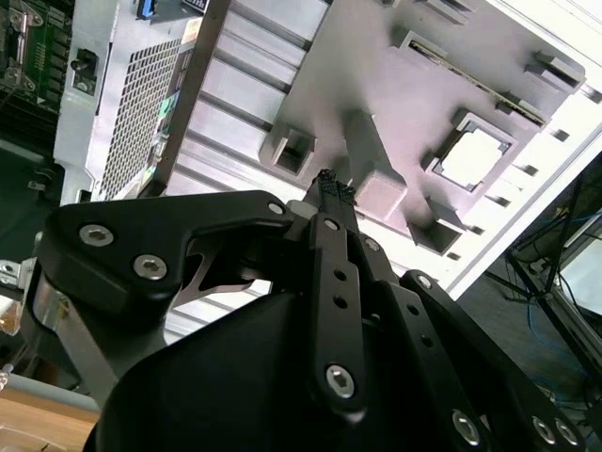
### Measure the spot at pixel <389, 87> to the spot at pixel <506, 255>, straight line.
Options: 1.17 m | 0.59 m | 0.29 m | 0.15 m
1.17 m

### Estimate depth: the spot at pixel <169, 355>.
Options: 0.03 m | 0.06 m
0.06 m

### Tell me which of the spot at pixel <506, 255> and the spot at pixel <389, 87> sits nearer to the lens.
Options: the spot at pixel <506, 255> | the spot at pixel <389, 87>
the spot at pixel <389, 87>

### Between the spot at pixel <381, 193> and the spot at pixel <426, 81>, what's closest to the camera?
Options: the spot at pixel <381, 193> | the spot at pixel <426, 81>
the spot at pixel <381, 193>

